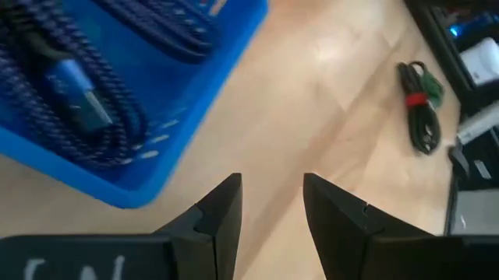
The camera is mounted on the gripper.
Ignoring left-right and up-down, how far ahead of the fingers along the approach axis is the blue basket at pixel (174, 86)?
[A] 150 mm [B] 43 mm [C] 80 mm
B
can u tell if the blue basket is left or right of gripper
[A] right [B] left
B
